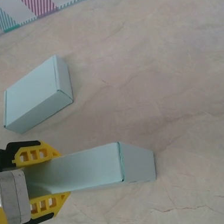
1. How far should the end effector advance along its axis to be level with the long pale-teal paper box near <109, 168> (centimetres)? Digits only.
12.2
